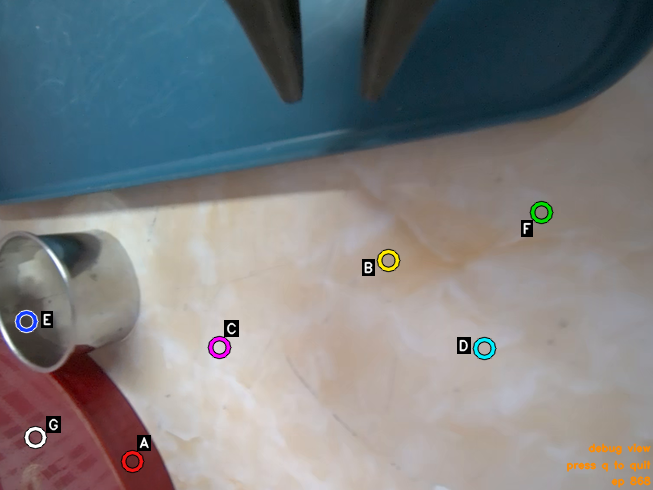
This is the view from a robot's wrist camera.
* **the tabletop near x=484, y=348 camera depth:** 0.11 metres
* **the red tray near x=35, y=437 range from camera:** 0.23 metres
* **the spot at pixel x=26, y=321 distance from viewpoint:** 0.17 metres
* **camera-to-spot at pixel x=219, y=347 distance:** 0.16 metres
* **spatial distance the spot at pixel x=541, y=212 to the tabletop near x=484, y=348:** 0.05 metres
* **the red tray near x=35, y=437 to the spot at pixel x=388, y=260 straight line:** 0.31 metres
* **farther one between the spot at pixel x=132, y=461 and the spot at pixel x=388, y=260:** the spot at pixel x=132, y=461
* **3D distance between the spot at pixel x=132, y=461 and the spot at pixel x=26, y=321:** 0.10 metres
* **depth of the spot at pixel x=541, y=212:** 0.10 metres
